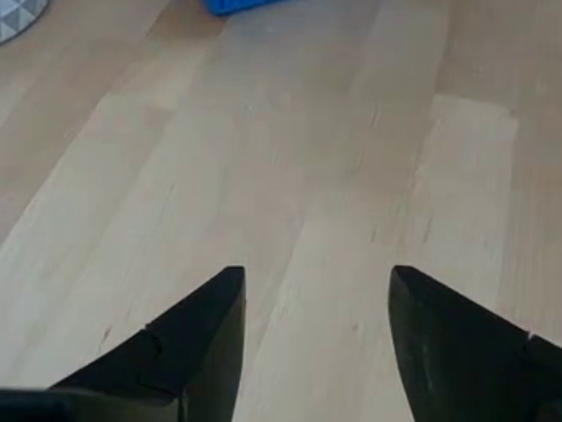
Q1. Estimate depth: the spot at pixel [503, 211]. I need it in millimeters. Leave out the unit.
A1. 261

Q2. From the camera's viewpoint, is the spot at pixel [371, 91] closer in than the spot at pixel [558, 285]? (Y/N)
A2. N

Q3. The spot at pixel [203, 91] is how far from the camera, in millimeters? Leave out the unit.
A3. 310

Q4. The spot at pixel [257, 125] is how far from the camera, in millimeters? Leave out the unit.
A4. 294

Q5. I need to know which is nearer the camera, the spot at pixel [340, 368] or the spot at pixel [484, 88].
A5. spot at pixel [340, 368]

